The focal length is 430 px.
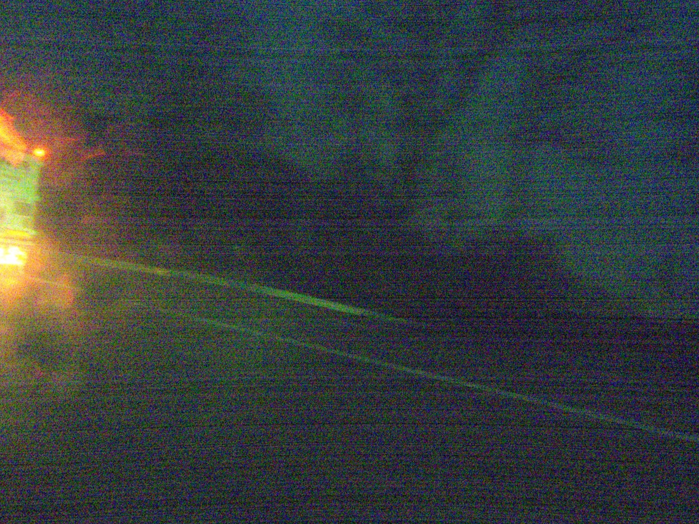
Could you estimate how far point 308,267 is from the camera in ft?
89.5

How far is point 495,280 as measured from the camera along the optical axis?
74.4ft

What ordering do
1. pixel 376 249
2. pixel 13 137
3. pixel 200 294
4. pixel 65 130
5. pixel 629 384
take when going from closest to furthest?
pixel 629 384, pixel 13 137, pixel 65 130, pixel 200 294, pixel 376 249

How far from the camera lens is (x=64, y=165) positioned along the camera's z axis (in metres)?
14.0

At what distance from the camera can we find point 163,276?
61.4 feet

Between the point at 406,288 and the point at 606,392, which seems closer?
the point at 606,392

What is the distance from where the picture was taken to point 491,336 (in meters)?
19.4

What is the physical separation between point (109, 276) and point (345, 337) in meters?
13.5

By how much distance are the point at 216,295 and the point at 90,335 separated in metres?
11.5

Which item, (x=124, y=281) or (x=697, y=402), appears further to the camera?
(x=124, y=281)

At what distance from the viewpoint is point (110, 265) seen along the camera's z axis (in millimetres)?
18942

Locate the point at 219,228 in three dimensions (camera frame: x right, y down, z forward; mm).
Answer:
(-12682, -3142, 43178)

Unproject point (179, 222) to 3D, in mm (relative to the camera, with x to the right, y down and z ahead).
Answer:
(-18991, -4185, 49329)

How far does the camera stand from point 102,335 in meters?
7.05

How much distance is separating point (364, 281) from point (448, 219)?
52.7 feet

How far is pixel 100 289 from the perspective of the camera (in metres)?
13.1

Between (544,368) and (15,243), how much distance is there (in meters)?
14.7

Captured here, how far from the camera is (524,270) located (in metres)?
21.4

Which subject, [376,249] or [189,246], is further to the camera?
[189,246]

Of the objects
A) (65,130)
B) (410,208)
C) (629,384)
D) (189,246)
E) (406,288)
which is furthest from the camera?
(189,246)

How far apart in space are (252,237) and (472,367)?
60854mm

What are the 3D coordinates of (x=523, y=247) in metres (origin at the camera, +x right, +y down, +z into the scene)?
(9.13, -0.73, 22.19)

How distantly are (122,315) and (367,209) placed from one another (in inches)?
662
